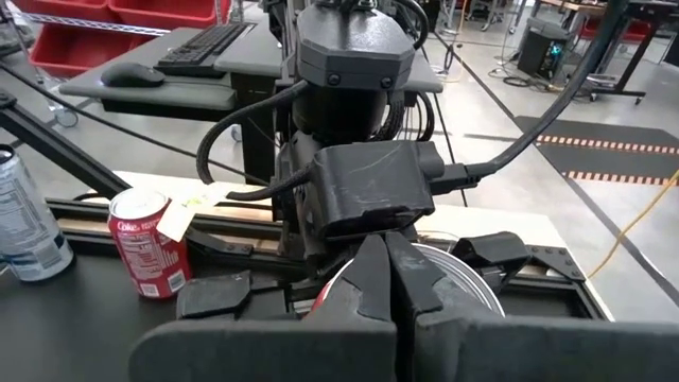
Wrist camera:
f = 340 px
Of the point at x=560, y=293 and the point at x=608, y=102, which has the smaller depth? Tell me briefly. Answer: Looks like the point at x=560, y=293.
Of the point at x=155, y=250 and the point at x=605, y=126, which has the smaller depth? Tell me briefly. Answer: Looks like the point at x=155, y=250.
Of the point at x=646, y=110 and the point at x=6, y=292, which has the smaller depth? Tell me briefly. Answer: Looks like the point at x=6, y=292.
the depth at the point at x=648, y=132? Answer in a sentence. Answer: It's 246 centimetres away.
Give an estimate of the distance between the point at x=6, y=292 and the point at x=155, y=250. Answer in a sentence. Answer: That's roughly 16 centimetres.
